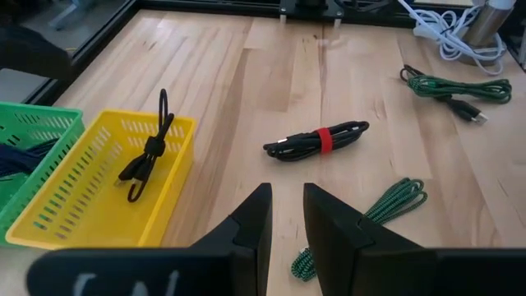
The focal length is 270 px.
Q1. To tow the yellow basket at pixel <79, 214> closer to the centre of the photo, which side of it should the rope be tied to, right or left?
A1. right

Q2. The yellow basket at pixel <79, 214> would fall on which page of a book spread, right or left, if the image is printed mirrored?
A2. right

